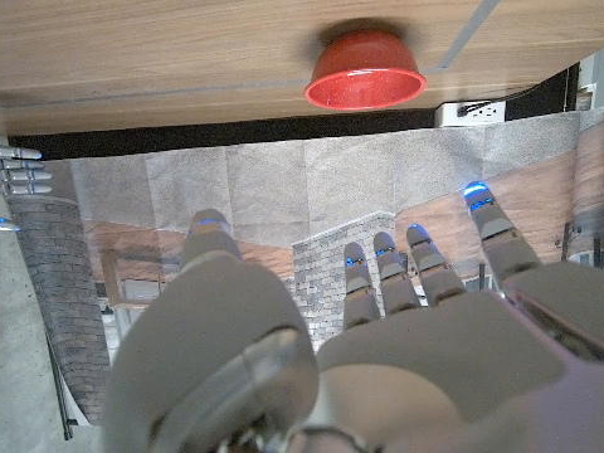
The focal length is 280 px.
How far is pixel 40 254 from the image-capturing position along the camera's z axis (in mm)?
937

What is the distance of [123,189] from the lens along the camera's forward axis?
0.846 meters

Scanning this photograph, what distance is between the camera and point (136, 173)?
829mm

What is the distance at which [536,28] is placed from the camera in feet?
1.067

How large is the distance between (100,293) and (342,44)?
0.966 metres

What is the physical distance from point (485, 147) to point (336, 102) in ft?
1.406

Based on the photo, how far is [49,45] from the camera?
0.386 m

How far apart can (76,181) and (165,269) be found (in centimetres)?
33.9

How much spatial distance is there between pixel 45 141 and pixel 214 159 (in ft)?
1.813

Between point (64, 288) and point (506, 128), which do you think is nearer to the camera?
point (506, 128)

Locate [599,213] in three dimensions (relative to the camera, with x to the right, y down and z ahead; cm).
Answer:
(72.0, -3.0, 60.8)

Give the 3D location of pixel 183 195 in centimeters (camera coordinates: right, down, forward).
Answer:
(-32.4, -7.6, 81.4)

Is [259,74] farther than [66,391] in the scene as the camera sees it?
No

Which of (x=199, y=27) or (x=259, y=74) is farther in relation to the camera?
(x=259, y=74)

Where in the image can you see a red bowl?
(364,73)

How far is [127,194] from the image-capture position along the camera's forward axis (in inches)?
33.29

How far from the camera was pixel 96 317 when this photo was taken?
93.1 centimetres

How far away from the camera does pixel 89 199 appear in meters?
0.873
